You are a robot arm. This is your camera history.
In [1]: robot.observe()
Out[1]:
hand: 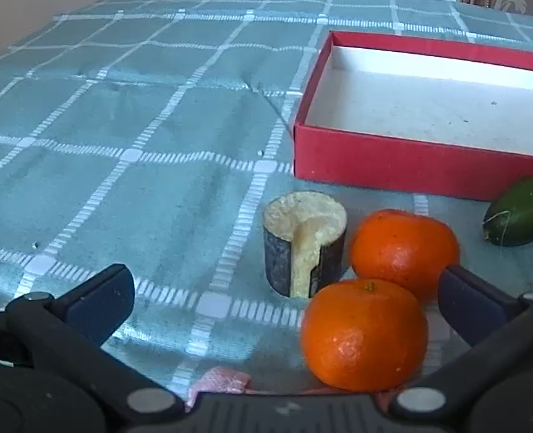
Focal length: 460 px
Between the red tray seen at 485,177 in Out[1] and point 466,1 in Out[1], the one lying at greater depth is point 466,1 in Out[1].
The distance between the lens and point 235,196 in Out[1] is 24.7 centimetres.
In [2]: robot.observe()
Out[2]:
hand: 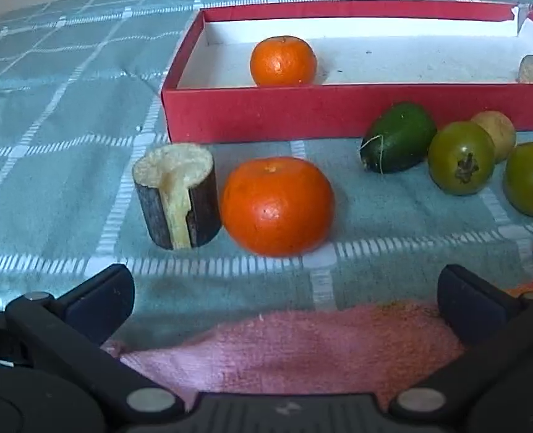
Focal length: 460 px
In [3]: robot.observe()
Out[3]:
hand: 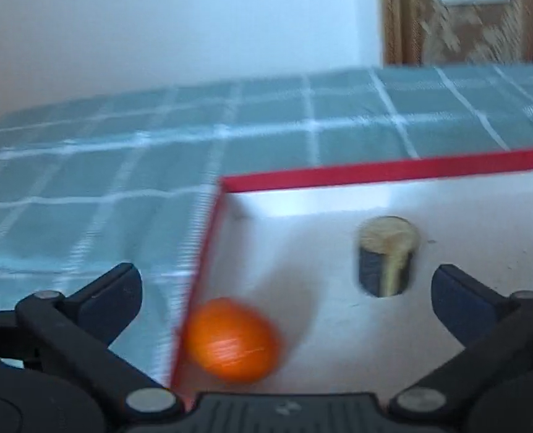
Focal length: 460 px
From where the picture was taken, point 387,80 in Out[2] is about 30.8 centimetres away.
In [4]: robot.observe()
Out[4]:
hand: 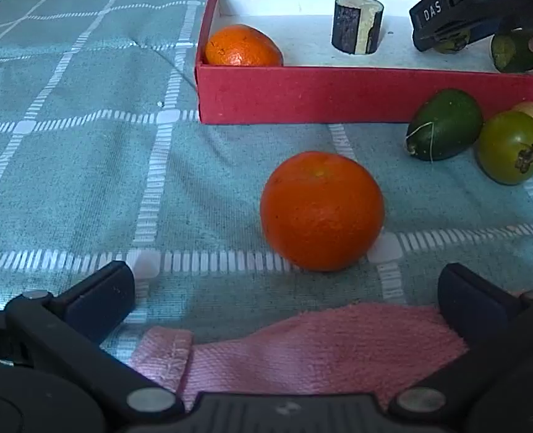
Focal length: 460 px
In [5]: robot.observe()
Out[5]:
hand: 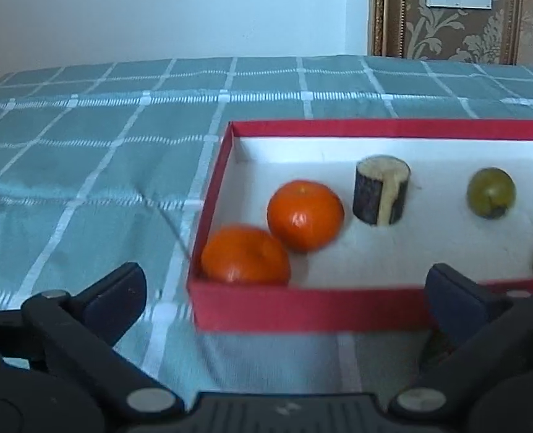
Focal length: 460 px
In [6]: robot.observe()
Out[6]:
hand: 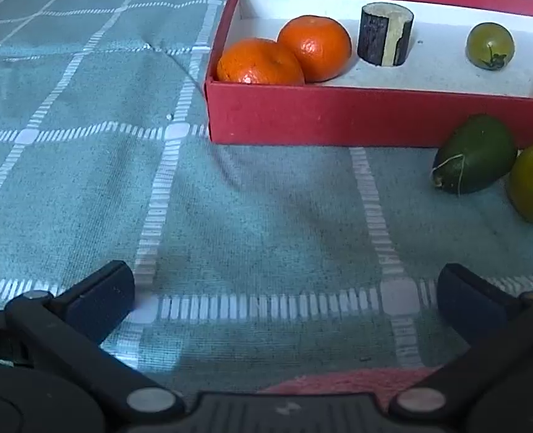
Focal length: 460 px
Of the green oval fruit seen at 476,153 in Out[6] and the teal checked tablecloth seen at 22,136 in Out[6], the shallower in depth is the green oval fruit.
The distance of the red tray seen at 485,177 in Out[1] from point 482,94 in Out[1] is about 15.6 centimetres.
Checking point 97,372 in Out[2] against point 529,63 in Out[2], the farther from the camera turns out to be point 529,63 in Out[2].
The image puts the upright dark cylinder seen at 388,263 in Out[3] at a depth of 23.8 centimetres.
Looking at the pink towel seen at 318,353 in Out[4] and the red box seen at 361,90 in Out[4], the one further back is the red box.
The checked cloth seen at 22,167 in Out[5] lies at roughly 35.9 centimetres from the camera.
